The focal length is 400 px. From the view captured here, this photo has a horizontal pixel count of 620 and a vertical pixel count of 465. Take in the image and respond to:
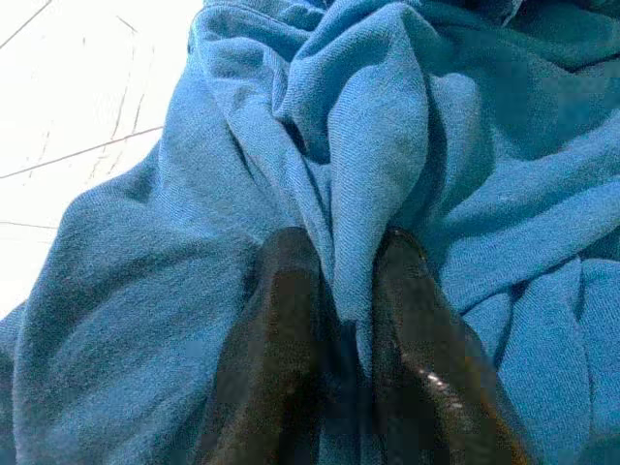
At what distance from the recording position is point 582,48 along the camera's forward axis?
0.117 meters

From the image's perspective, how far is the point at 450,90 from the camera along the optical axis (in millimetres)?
98

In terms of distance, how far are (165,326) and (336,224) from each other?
4.3cm

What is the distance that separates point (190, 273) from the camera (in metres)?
0.089

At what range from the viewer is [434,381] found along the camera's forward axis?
0.185 feet

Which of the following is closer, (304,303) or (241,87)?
(304,303)

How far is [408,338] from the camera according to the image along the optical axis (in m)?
0.062

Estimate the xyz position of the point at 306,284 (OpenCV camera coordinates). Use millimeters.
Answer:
(-1, 9, 72)

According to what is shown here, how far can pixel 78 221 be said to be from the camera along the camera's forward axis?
91 millimetres

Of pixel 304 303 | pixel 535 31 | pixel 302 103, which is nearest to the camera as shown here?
pixel 304 303

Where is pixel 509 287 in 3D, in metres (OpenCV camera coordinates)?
(0.045, 0.012, 0.090)

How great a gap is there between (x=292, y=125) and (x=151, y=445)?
78 mm

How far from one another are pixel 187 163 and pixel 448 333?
8.2 cm

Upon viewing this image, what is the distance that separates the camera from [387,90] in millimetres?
87

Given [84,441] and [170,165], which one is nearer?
[84,441]

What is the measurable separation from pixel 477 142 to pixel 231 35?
8.4 centimetres

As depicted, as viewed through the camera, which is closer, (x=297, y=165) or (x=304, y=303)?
(x=304, y=303)

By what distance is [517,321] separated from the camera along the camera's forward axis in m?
0.087

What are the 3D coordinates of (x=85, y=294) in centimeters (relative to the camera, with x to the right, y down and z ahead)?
(-4.8, 1.3, 8.3)

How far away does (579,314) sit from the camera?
0.291ft

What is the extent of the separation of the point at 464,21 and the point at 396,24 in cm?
3.1

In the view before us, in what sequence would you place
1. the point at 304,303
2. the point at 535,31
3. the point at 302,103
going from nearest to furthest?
1. the point at 304,303
2. the point at 302,103
3. the point at 535,31

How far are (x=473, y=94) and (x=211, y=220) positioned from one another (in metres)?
0.073
